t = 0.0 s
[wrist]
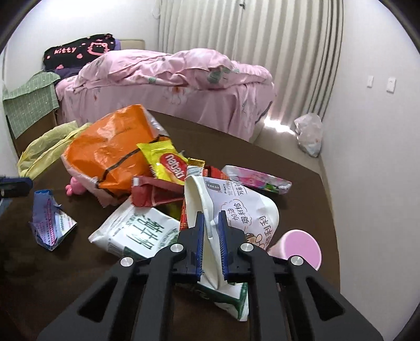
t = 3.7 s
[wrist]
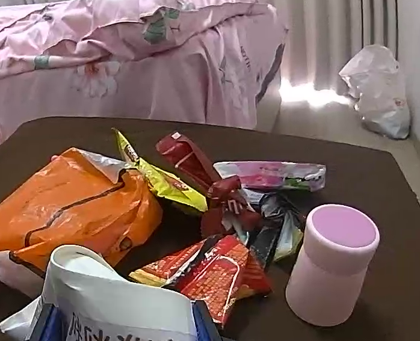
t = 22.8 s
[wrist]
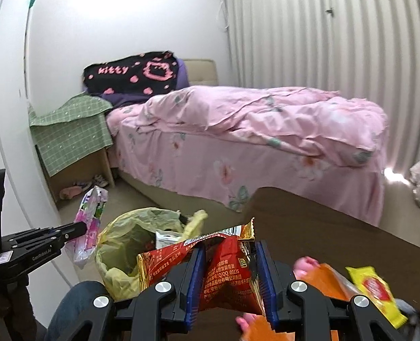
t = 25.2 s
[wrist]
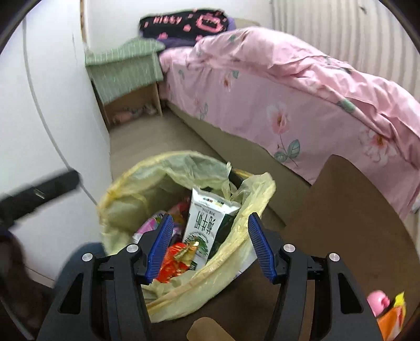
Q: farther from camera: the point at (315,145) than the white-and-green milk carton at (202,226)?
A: Yes
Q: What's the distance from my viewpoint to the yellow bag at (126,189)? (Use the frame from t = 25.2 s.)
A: 211 millimetres
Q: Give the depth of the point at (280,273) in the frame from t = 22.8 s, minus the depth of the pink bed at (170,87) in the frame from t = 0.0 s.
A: -385 millimetres
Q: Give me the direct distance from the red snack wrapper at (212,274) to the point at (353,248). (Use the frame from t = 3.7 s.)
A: 91 millimetres
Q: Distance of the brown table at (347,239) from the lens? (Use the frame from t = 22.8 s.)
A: 321 millimetres
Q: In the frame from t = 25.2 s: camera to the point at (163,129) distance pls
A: 1312 millimetres
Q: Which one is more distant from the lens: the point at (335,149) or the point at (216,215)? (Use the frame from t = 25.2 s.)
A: The point at (335,149)
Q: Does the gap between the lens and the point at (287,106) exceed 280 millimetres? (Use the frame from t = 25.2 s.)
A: Yes
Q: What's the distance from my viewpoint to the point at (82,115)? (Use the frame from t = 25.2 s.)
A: 648 millimetres
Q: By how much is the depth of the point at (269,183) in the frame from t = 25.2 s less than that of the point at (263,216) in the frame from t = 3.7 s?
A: 129 millimetres
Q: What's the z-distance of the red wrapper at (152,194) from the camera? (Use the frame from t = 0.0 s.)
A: 162 millimetres
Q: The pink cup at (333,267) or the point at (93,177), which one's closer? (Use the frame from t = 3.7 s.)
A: The pink cup at (333,267)
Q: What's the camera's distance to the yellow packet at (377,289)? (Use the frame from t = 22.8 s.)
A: 200 millimetres
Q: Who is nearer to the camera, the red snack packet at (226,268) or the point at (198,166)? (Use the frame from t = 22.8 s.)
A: The red snack packet at (226,268)
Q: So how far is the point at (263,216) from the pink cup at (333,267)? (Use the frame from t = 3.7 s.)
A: 111 millimetres
